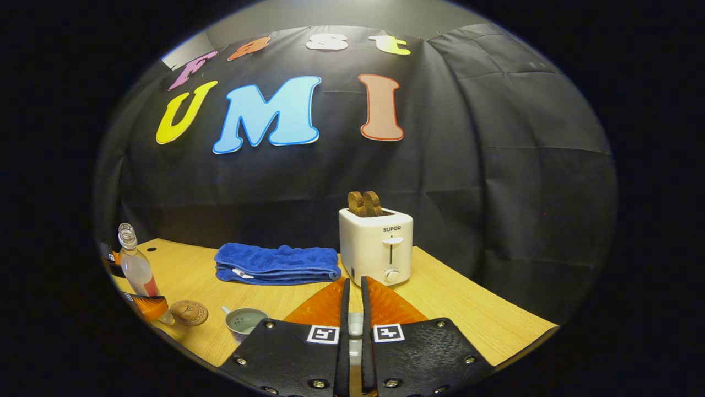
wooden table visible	True
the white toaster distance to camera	28cm
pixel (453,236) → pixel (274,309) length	55cm
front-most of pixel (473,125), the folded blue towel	The folded blue towel
